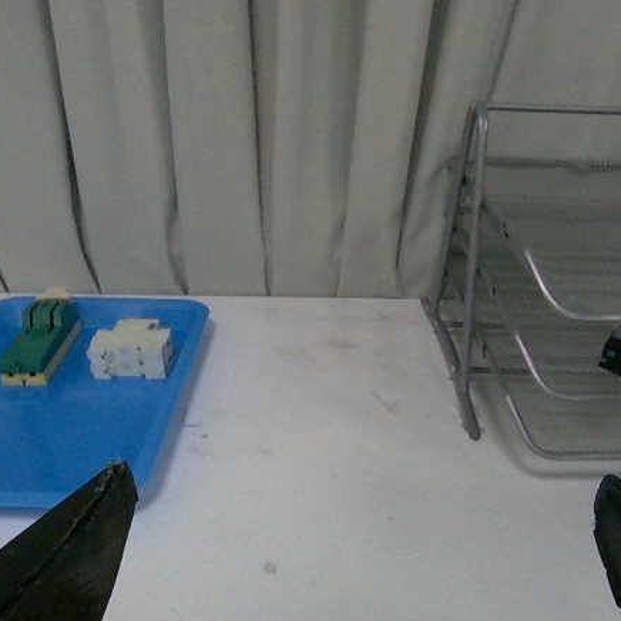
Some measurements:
Question: How far should the jaws open to grab the white terminal block near (131,349)? (Unit: centimeters)
Answer: 8.4 centimetres

Question: How much is the distance from the rack near (594,221) to the white terminal block near (131,349)? (Unit: centimeters)
Answer: 55.6 centimetres

Question: Of the rack and the white terminal block near (131,349), which one is farther from the camera?
Answer: the rack

